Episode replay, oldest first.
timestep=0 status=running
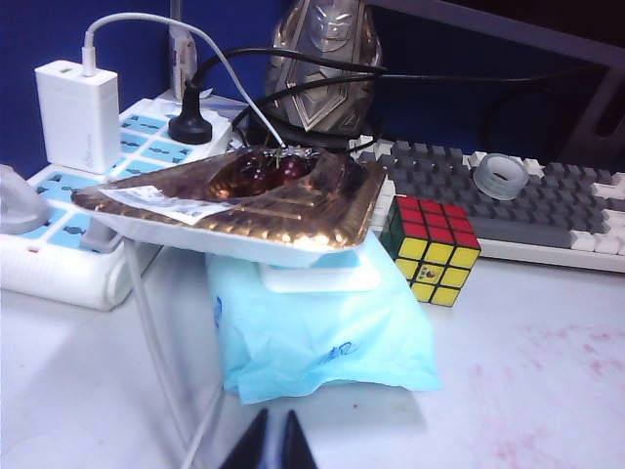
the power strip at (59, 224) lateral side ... left
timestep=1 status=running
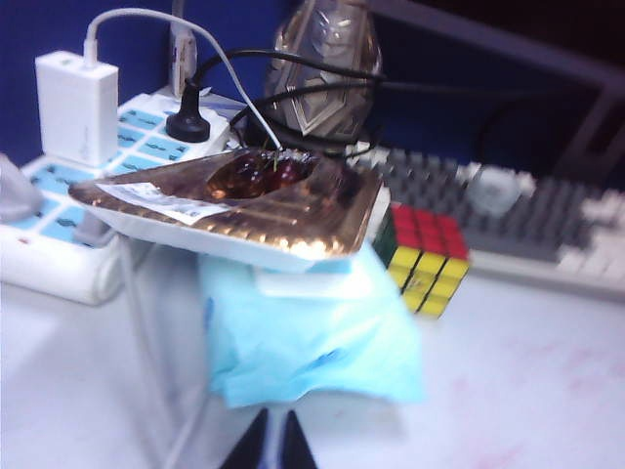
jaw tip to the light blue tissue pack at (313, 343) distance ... 13.6 cm
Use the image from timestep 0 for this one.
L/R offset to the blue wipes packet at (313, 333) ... right: 0.4 cm
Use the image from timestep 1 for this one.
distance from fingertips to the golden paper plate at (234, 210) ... 13.4 cm
